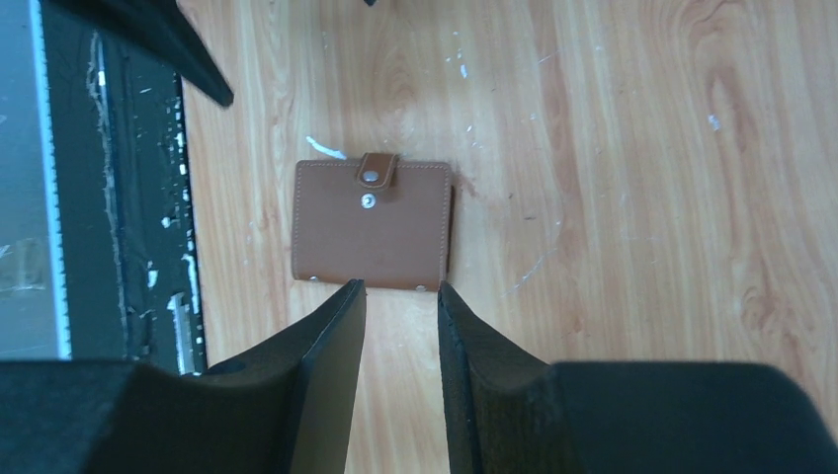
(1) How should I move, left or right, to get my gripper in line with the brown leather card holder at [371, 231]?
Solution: Hmm, left.
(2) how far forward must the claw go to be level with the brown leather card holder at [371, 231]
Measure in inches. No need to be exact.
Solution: That'd be 4in.
